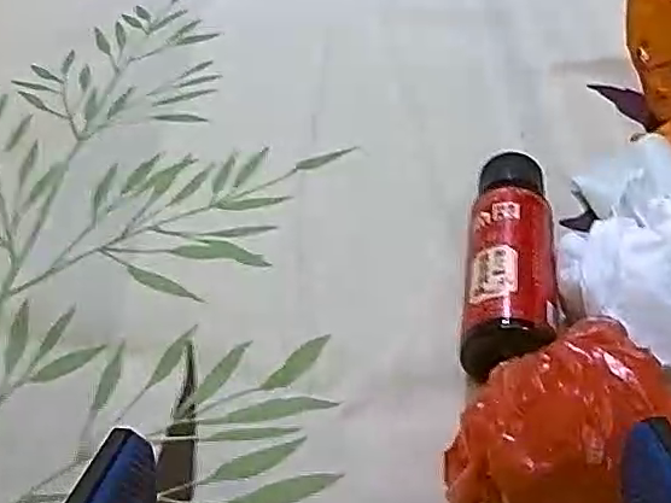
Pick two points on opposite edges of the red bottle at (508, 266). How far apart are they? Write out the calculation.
True span ~ 2.2 cm
Edge pixels: (467, 263), (555, 271)
Span in the image = sqrt((555 - 467)**2 + (271 - 263)**2) = 88 px
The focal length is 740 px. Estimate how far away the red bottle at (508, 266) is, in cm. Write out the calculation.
Distance = focal length * true span / span in the image = 740 * 2.2 / 88 = 18.5 cm
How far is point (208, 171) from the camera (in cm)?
23.1
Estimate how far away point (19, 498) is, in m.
0.15
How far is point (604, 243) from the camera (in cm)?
17.1
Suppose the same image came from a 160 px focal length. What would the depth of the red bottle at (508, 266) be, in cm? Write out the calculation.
Distance = focal length * true span / span in the image = 160 * 2.2 / 88 = 4.0 cm
